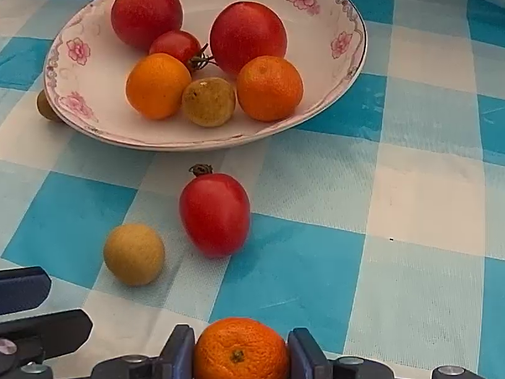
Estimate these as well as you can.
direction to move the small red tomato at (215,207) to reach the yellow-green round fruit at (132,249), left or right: left
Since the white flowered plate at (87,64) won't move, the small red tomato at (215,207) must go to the left in the image to meet it.
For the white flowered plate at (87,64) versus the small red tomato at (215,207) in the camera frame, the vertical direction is up.
